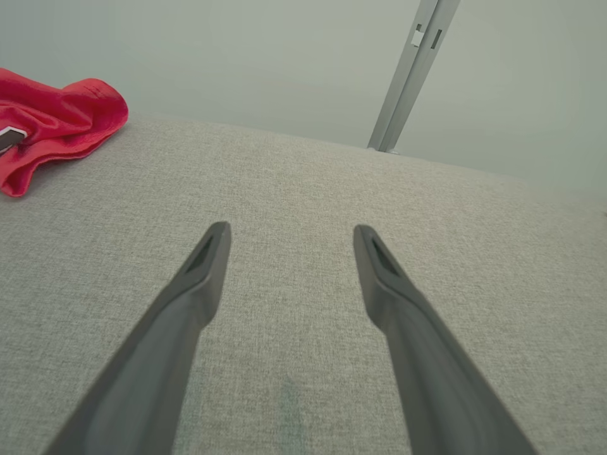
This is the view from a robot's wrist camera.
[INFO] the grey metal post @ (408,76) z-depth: 59 centimetres.
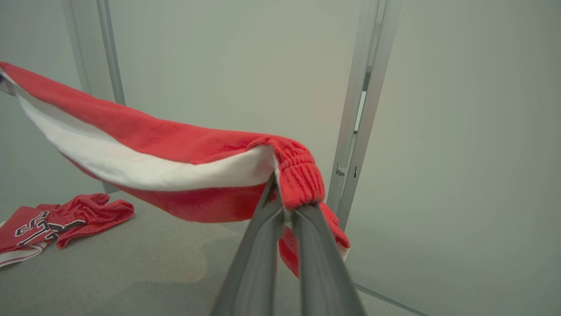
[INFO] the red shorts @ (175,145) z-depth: 15 centimetres.
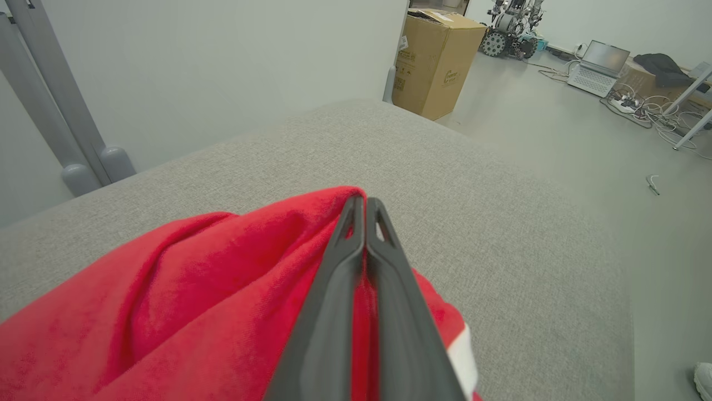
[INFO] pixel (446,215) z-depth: 25 centimetres.
